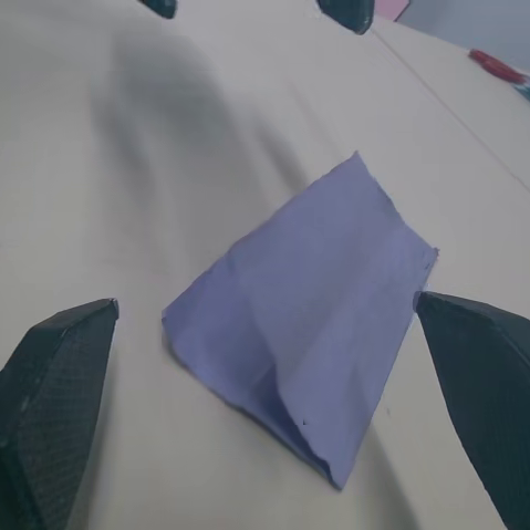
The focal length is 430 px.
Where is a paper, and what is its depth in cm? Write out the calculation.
Pixel: (315, 304)
Edge pixels: (247, 235), (386, 381)
Size in the image = √((386 − 247)² + (381 − 235)²) = 202 px
Physical size ≈ 7.1 cm
Distance from the camera = focal length × physical size / size in the image = 430 × 7.1 / 202 = 15.1 cm
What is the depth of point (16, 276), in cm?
12.3
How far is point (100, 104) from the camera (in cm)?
19.7
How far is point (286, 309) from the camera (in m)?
0.145
